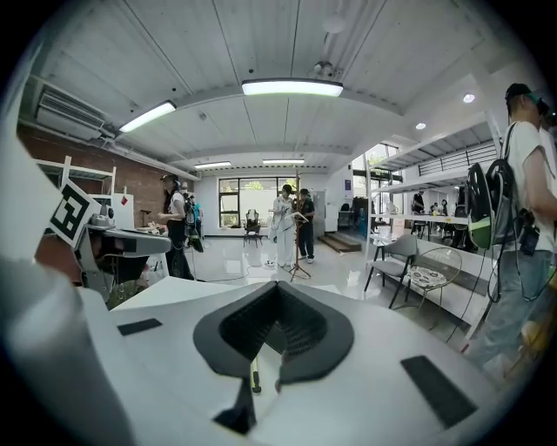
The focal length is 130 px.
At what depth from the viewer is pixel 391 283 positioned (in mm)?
1549

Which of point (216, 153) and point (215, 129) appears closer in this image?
point (215, 129)

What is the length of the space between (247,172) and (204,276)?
12.974 feet

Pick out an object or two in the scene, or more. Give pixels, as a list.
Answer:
- knife [255, 381]

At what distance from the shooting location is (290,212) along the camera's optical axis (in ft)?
7.606

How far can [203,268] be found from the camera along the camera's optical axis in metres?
2.429

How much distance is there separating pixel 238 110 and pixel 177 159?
2.736m

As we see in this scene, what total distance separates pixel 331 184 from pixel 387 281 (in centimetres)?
411.8

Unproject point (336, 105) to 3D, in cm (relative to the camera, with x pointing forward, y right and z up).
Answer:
(173.1, 96.3, 198.2)

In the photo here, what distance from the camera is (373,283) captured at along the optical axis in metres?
1.658

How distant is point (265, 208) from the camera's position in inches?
194.38

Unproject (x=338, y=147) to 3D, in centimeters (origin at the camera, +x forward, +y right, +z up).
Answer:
(325.3, 165.2, 207.4)

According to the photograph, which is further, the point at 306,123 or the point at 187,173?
the point at 187,173

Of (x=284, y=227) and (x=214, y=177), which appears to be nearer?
(x=284, y=227)

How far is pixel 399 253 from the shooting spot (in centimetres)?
127.4

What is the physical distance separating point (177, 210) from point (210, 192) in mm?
3850

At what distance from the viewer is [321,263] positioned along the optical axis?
264.0cm

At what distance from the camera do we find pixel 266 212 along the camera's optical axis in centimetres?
494.9
